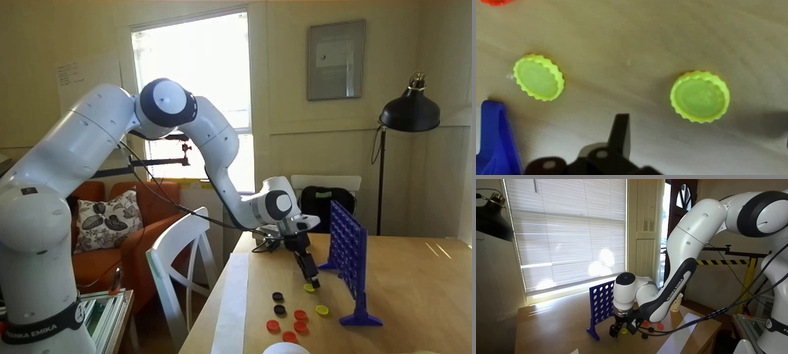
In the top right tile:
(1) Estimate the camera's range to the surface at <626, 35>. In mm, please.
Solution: 157
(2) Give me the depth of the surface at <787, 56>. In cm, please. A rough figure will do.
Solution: 14
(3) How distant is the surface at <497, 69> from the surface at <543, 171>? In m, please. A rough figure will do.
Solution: 0.12
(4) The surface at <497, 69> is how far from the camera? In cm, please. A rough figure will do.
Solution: 20
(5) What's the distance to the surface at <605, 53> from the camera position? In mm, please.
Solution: 169
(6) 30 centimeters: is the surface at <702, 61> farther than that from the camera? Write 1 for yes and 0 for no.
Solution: 0
